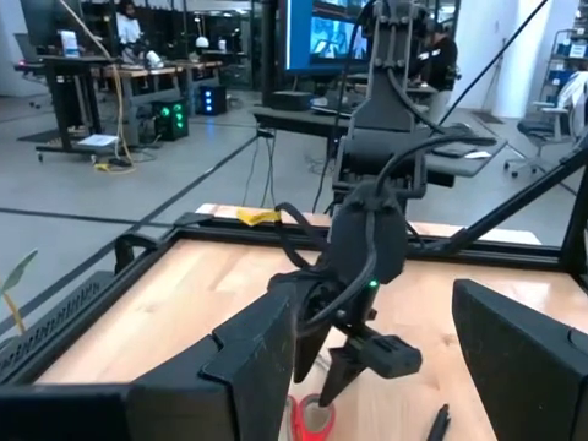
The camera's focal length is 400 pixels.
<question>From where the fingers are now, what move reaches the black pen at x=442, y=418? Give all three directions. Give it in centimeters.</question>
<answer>right 9.8 centimetres, down 26.6 centimetres, forward 21.3 centimetres</answer>
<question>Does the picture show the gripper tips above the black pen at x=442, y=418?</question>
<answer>yes</answer>
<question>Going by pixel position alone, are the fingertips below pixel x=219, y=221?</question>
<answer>yes</answer>
